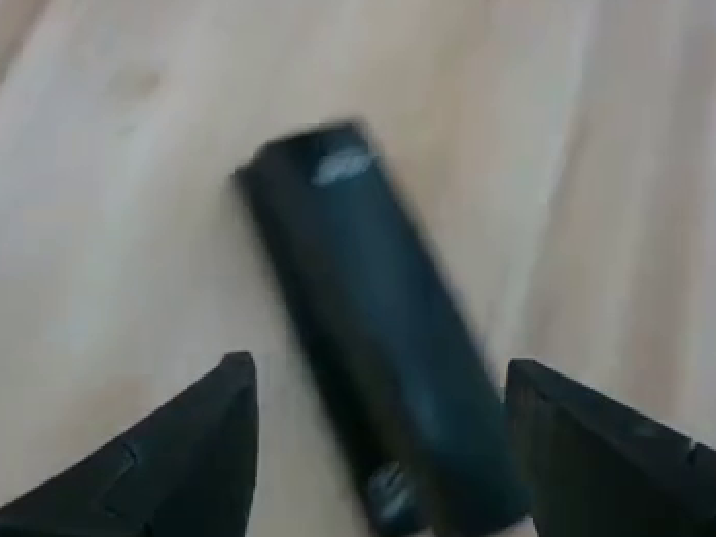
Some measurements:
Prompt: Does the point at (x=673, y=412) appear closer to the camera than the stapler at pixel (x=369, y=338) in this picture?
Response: no

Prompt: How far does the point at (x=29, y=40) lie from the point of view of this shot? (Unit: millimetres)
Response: 176 mm

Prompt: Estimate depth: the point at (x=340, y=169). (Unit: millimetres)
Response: 166 mm

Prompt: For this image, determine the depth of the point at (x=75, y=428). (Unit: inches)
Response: 6.5 in

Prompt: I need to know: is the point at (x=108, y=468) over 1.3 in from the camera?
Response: yes

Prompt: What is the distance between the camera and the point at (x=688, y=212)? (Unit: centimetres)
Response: 27.2 cm

